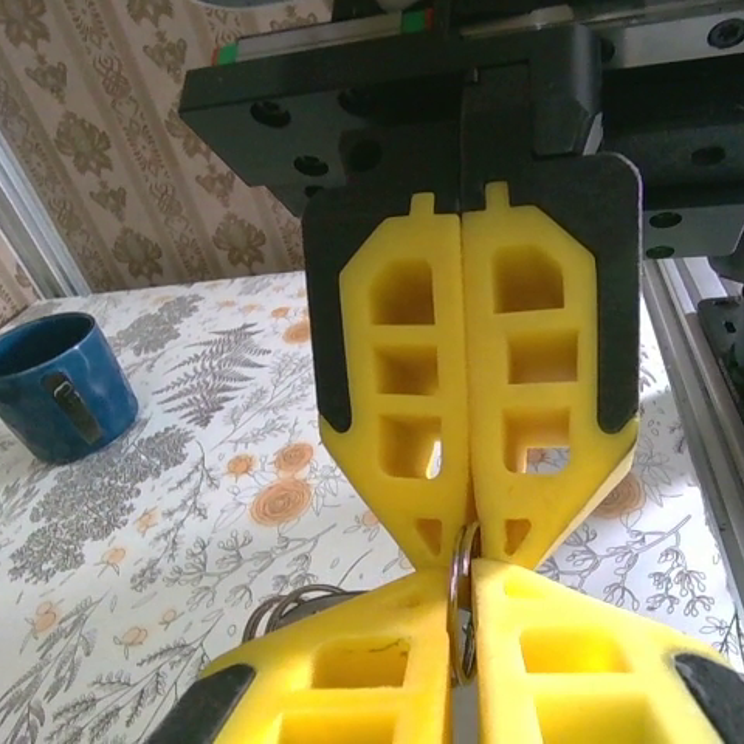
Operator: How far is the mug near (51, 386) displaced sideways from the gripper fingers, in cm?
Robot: left by 27.7 cm
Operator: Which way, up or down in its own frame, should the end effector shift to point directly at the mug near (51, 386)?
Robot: down
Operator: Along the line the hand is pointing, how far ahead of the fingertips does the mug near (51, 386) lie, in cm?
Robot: around 29.4 cm
